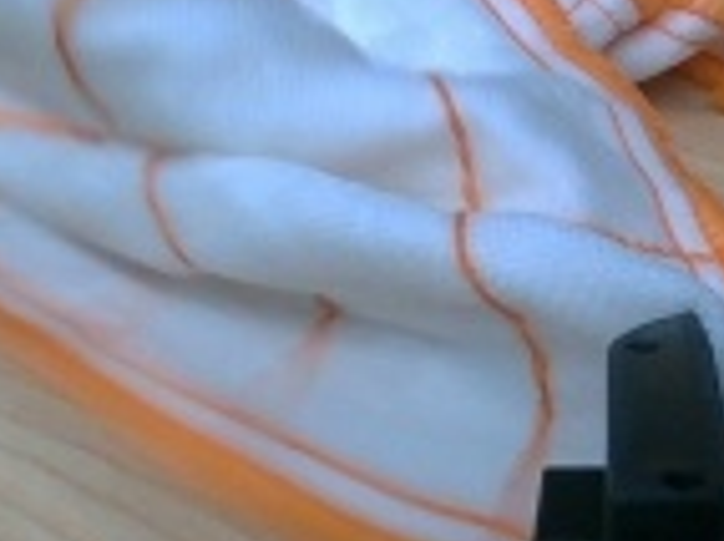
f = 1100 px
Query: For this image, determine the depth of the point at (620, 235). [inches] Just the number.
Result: 6.0
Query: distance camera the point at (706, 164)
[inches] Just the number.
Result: 7.9
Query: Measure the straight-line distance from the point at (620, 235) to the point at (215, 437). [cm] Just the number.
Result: 6.9
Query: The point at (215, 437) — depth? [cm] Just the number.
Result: 17.6
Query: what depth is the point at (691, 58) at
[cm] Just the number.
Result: 21.0
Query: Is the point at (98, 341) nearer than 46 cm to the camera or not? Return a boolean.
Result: true
